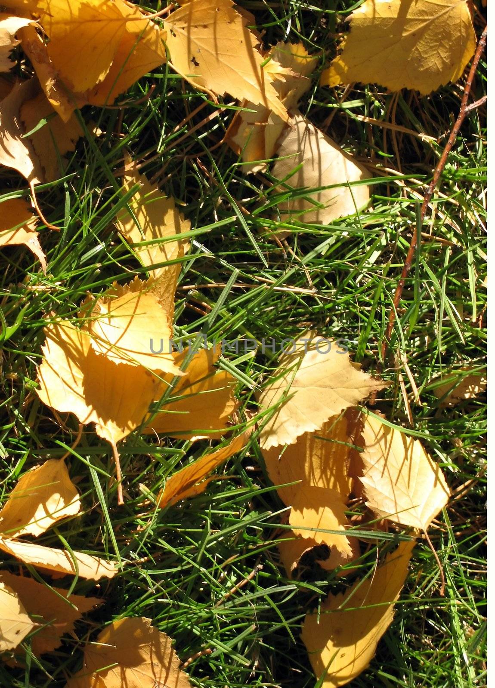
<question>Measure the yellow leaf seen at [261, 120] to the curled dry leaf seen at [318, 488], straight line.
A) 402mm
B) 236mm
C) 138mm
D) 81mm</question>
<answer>C</answer>
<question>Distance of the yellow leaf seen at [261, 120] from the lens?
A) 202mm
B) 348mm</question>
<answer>B</answer>
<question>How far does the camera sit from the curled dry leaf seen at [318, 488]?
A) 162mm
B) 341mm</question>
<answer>B</answer>
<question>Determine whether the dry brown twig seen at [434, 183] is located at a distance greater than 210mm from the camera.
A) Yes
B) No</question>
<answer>A</answer>
